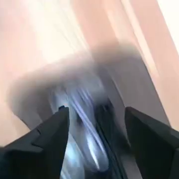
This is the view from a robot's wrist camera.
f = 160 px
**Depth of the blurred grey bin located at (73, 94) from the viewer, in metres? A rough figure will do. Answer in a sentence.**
In camera coordinates, the blurred grey bin located at (73, 94) has a depth of 0.23 metres.

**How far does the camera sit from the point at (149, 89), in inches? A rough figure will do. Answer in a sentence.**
Measured from the camera, the point at (149, 89) is 10 inches away.

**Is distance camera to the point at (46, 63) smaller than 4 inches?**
nope

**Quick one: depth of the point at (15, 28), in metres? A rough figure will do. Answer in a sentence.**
The point at (15, 28) has a depth from the camera of 0.22 metres.

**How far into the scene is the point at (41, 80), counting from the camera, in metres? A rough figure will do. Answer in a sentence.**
From the viewpoint of this photo, the point at (41, 80) is 0.23 metres away.

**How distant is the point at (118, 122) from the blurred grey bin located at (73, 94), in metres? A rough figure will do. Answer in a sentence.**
Between the blurred grey bin located at (73, 94) and the point at (118, 122), the distance is 0.08 metres.

